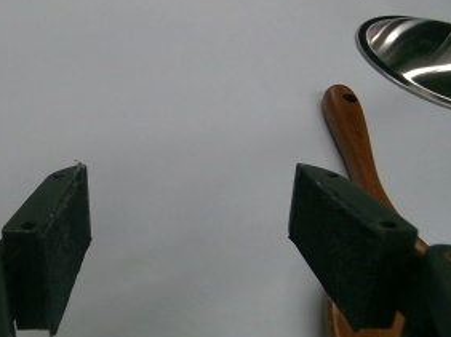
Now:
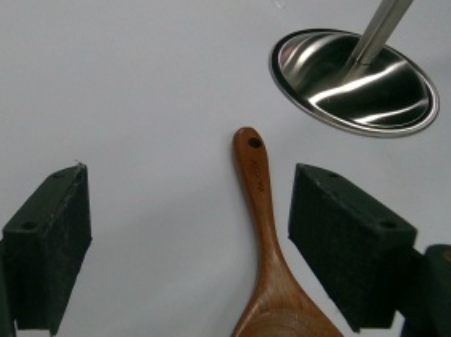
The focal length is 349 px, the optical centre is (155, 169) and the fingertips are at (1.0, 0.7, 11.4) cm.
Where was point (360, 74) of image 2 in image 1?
out of view
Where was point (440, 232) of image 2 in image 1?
out of view
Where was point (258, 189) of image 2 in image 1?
[357, 136]
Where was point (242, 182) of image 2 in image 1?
[336, 132]
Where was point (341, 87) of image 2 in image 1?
[439, 65]
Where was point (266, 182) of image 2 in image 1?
[364, 133]
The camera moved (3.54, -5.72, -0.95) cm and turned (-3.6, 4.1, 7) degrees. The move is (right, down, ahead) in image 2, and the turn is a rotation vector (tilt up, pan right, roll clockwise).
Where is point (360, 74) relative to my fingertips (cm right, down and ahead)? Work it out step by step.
In image 1: out of view, so can't triangulate
Depth ≈ 30.0 cm
Right of the camera ≈ 17.8 cm
Down from the camera ≈ -8.3 cm
From the fingertips = (right, down, depth) - fingertips = (17.8, -8.3, 30.0) - (1.0, 0.7, 11.4) = (16.8, -9.0, 18.6) cm
Between the fingers? no
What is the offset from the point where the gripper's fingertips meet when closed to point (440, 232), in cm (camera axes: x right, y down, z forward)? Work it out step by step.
In image 1: out of view, so can't triangulate
Depth ≈ 22.2 cm
Right of the camera ≈ 18.4 cm
Down from the camera ≈ 4.1 cm
From the fingertips = (right, down, depth) - fingertips = (18.4, 4.1, 22.2) - (1.0, 0.7, 11.4) = (17.4, 3.4, 10.8) cm
Between the fingers? no
